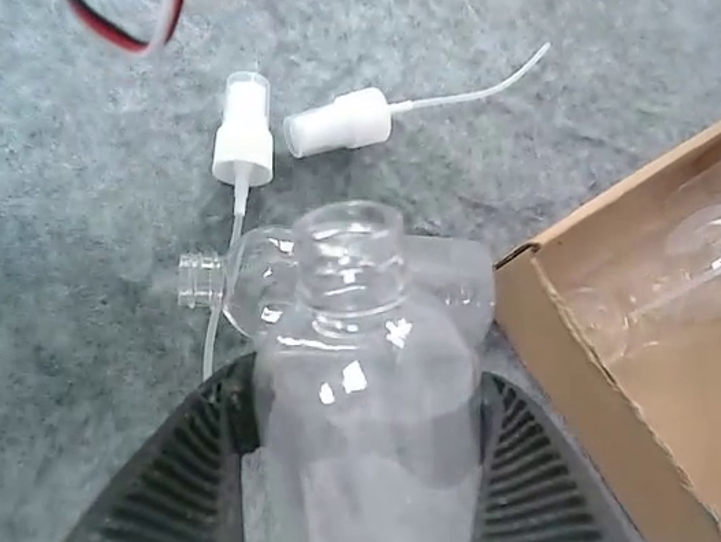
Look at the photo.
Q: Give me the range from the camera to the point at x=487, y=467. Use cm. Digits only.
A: 10.2
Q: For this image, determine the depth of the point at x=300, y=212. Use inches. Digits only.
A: 10.4
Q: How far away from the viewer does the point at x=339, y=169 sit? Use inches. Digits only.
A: 10.8
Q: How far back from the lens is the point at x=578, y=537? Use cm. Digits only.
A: 8.4
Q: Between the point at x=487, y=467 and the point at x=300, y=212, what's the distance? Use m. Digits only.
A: 0.178
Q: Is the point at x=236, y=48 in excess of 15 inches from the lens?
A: no
